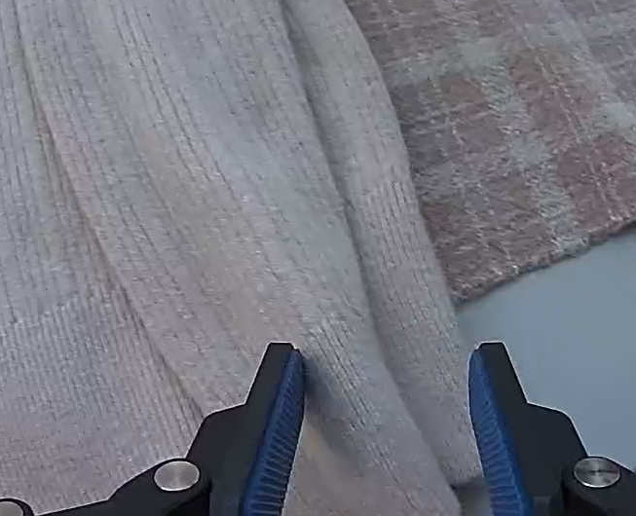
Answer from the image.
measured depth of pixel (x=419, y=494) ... 12.8 cm.
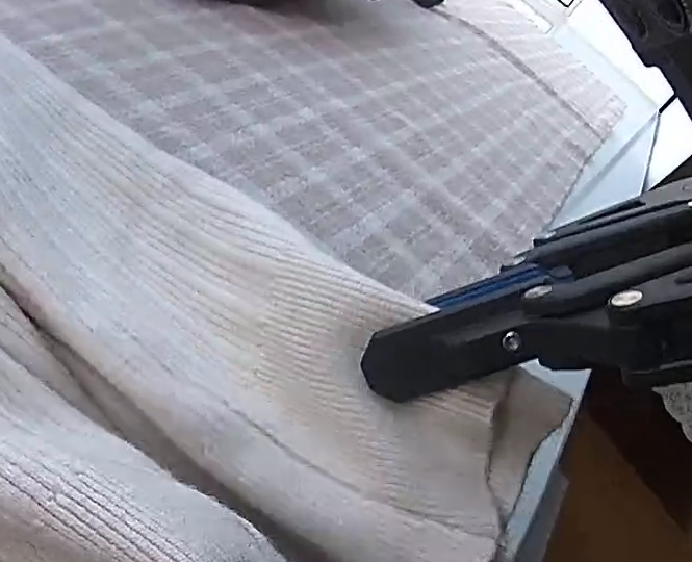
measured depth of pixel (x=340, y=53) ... 40.7 cm.
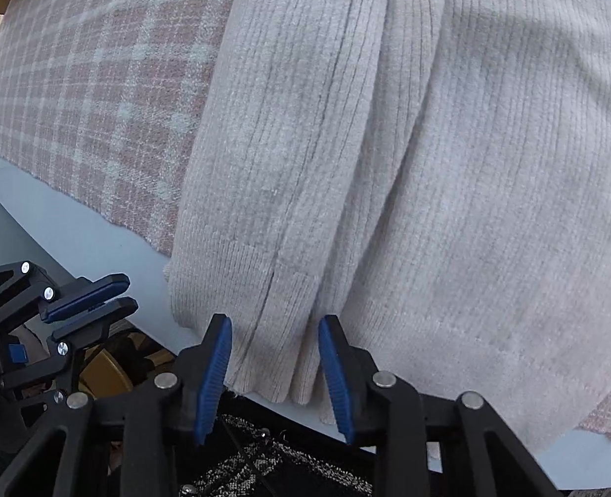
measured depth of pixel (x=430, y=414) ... 7.4 cm.
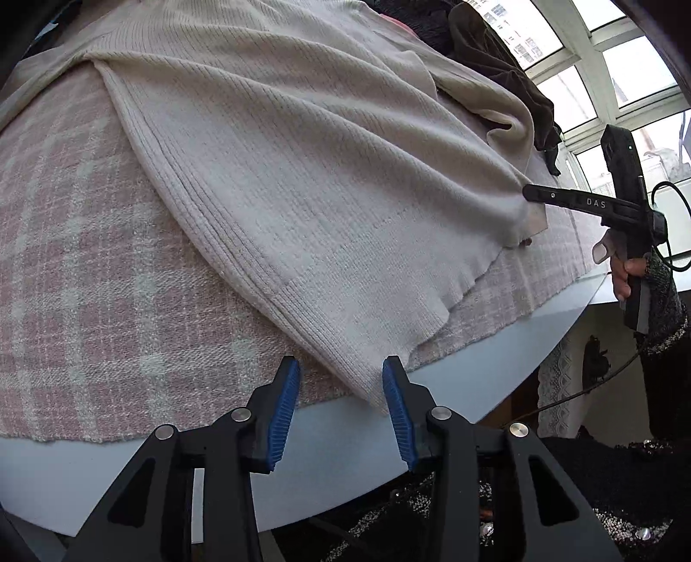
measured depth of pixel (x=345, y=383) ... 12.3 cm.
